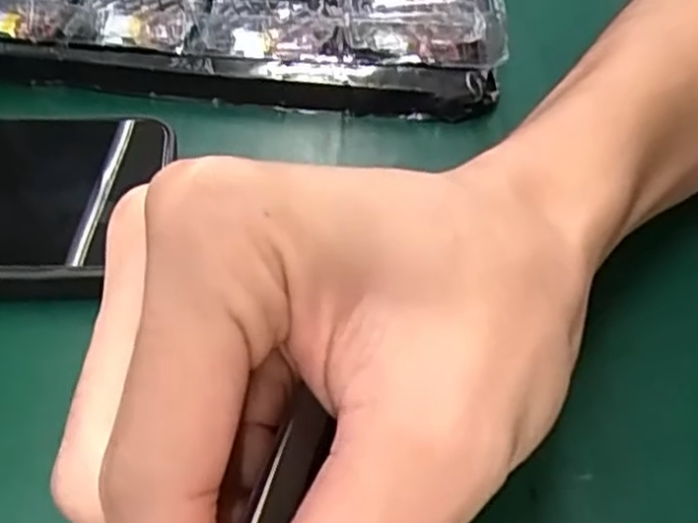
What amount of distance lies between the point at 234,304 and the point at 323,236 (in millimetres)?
20

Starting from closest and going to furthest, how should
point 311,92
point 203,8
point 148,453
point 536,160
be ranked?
point 148,453
point 536,160
point 311,92
point 203,8

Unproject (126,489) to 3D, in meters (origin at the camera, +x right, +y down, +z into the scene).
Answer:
(-0.035, 0.035, 0.116)

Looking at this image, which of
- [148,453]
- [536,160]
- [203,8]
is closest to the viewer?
[148,453]

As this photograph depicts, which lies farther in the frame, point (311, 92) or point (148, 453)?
point (311, 92)

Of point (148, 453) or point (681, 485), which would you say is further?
point (681, 485)

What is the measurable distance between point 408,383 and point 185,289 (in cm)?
4.1

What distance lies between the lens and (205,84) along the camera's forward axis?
287mm

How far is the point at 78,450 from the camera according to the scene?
0.429 feet

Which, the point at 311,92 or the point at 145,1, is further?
the point at 145,1

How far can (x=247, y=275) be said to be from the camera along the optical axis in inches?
4.89

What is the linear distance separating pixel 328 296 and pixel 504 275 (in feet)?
0.112

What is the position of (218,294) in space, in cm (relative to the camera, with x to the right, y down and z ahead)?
(-2.1, 0.5, 12.2)

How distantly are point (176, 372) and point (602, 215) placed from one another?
10.9 cm

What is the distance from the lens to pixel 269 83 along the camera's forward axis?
287 millimetres

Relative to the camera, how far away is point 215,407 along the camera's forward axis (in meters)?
0.122

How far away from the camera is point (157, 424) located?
0.118m

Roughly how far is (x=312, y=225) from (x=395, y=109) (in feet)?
0.551

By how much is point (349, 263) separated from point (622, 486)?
10.0 centimetres

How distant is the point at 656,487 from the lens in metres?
0.193

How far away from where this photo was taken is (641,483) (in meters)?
0.193

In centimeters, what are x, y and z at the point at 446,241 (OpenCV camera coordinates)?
(1.8, -0.4, 14.4)

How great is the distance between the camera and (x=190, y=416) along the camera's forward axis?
120 millimetres
